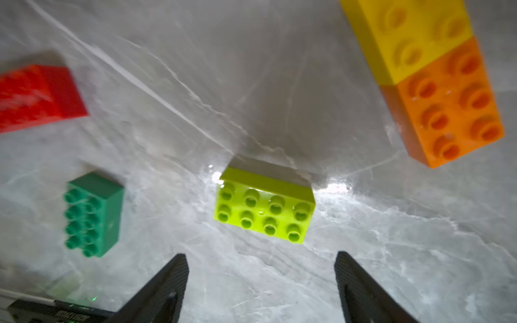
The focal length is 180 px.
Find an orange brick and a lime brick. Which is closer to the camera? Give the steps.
Orange brick: at (442, 105), depth ≈ 8.5 cm
Lime brick: at (262, 204), depth ≈ 11.5 cm
Depths: 8.5 < 11.5
Closer: orange brick
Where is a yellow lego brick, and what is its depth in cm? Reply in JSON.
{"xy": [406, 31], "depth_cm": 7.8}
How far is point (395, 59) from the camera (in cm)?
8.2
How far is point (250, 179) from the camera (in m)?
0.121
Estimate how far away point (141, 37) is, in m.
0.113
